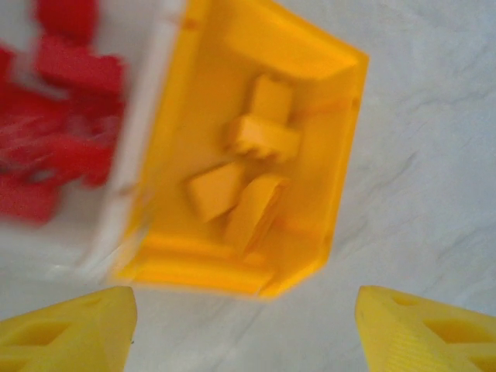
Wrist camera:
width of the stray orange brick @ (214, 190) in scene:
40 mm
camera range to the stray orange brick @ (214, 190):
223 mm
